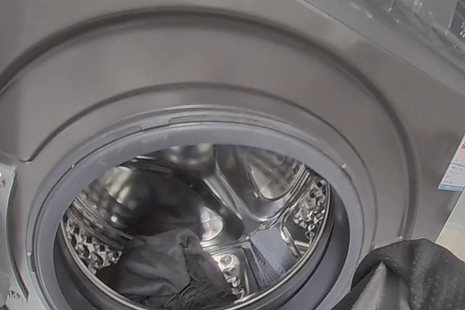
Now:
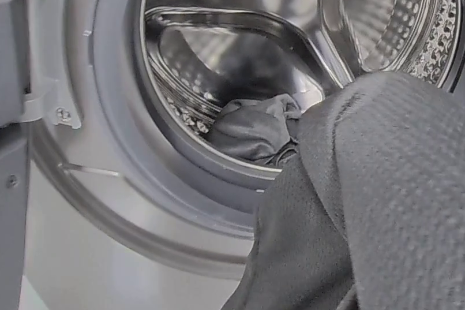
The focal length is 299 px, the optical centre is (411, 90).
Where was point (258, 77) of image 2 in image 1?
[163, 203]
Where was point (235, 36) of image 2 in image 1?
[140, 173]
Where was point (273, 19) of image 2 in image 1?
[172, 165]
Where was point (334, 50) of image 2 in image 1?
[230, 189]
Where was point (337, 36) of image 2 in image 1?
[232, 174]
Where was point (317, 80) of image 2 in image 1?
[216, 211]
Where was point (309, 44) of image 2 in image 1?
[206, 185]
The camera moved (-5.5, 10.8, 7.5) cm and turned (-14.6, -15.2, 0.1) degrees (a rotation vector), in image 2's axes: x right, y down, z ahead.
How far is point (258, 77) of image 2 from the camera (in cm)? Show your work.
Match in image 1: (163, 203)
Lens distortion: too large to triangulate
Depth by eye ≈ 49.6 cm
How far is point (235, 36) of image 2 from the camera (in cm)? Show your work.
Match in image 1: (140, 173)
Lens distortion: too large to triangulate
Depth by eye ≈ 42.2 cm
